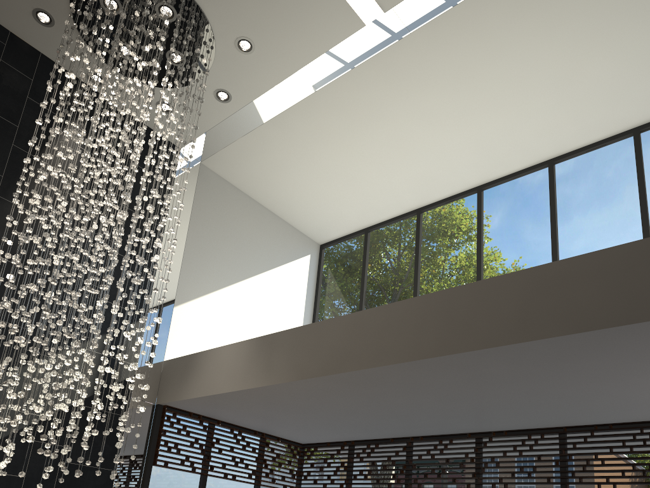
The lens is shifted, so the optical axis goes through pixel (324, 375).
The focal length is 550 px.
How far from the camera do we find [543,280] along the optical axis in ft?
11.1

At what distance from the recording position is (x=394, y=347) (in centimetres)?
401

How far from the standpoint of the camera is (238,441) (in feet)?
21.7

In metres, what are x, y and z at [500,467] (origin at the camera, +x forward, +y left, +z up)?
(5.56, -1.78, -0.94)

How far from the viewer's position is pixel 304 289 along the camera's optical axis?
26.5 feet

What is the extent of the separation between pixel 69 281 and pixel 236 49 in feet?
9.80

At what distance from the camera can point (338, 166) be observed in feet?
22.0

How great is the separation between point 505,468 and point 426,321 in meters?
2.42

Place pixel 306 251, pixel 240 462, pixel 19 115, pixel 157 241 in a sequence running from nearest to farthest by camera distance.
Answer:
pixel 157 241, pixel 19 115, pixel 240 462, pixel 306 251

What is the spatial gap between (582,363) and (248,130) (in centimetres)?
458

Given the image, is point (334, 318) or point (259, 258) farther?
point (259, 258)

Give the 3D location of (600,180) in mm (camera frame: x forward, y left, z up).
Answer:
(5821, -2926, 2070)

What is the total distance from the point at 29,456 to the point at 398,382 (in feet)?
11.0

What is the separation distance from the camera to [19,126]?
5.21 m

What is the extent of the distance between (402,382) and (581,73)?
349 cm

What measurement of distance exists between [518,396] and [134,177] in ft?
12.3

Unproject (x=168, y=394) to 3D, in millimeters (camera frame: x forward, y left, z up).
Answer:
(5829, 1666, -198)

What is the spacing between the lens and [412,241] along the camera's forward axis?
730 cm

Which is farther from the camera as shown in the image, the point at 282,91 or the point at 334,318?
the point at 282,91

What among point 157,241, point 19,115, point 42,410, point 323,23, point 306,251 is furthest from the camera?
point 306,251

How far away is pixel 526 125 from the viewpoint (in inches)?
229

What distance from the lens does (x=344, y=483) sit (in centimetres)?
681

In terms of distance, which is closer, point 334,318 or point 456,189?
point 334,318
